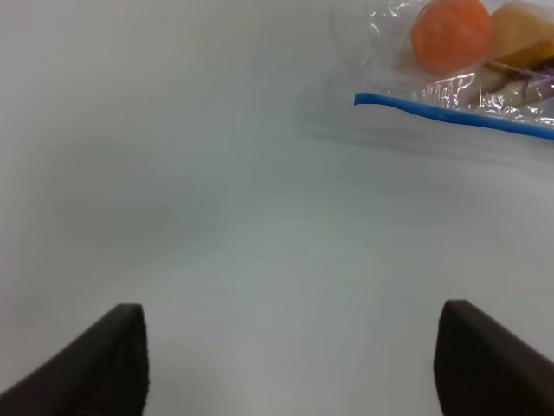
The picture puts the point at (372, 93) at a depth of 21.5 in.
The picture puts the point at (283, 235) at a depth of 18.5 in.
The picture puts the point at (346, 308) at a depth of 17.2 in.
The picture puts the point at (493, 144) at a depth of 21.5 in.
